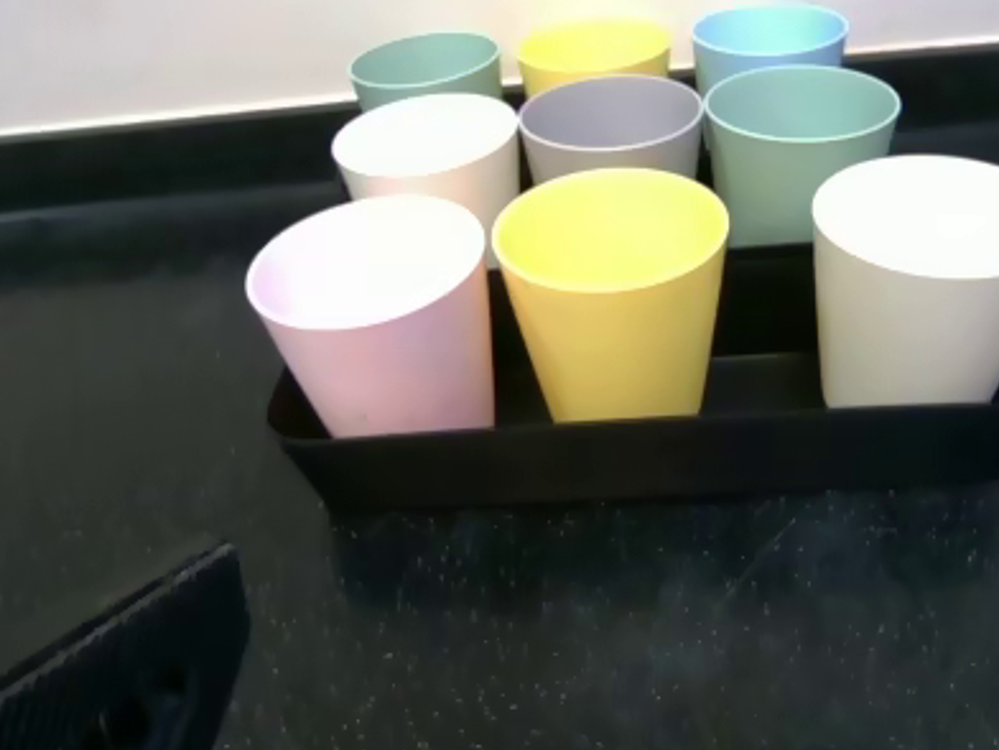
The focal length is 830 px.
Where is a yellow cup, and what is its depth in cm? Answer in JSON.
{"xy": [612, 289], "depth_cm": 23.7}
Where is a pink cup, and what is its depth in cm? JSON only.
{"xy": [378, 320], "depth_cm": 23.4}
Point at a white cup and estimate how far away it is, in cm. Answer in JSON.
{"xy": [941, 279], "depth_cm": 22.9}
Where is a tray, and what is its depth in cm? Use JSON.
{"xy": [663, 455], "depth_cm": 27.1}
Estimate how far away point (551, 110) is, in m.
0.352
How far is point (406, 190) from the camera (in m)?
0.308
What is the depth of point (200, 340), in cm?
38.1
